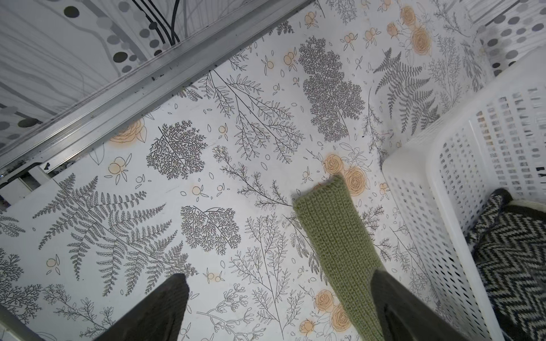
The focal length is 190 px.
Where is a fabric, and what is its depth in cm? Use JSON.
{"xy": [325, 210], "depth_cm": 25.7}
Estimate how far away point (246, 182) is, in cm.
23.5
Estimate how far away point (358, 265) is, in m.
0.274
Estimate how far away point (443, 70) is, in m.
0.314
